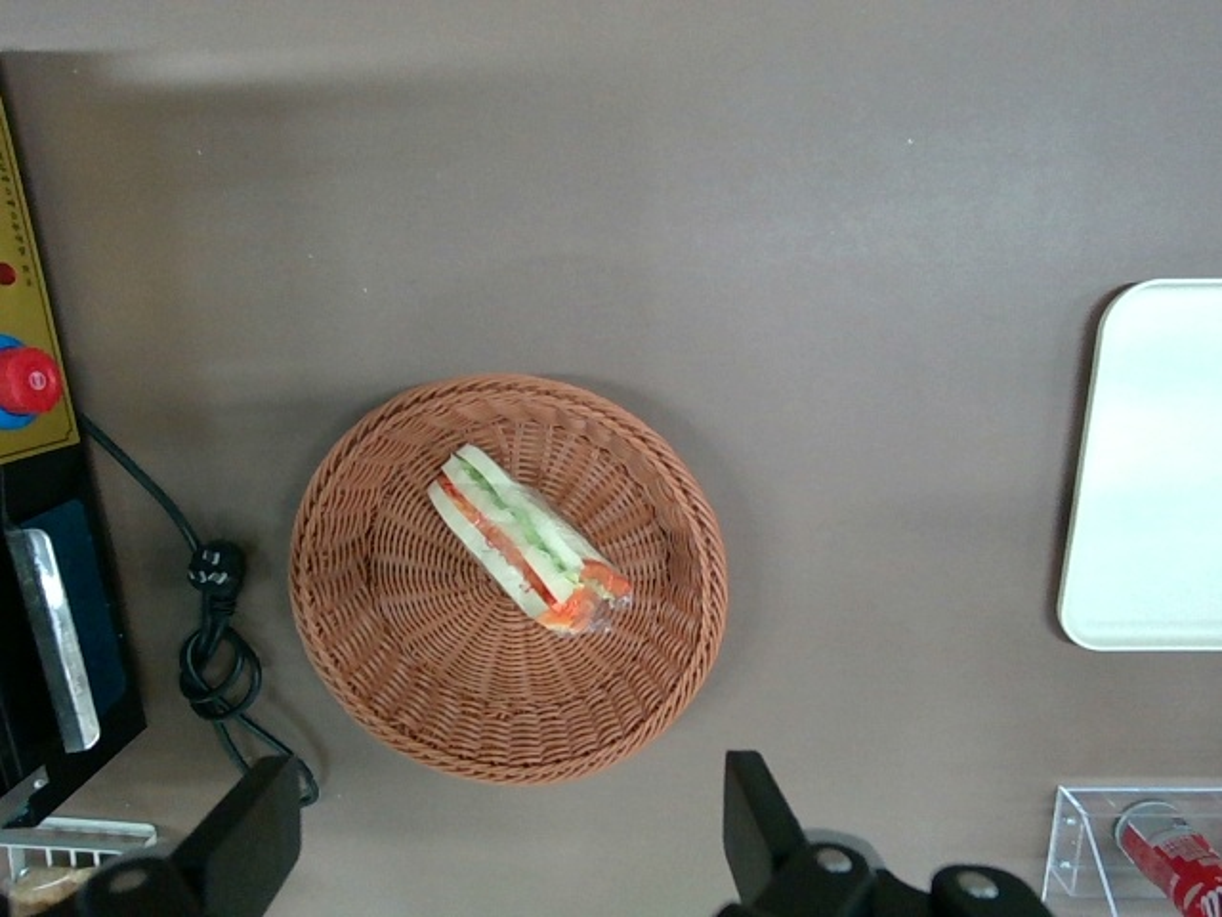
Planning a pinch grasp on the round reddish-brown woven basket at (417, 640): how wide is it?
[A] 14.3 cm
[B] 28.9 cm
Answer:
B
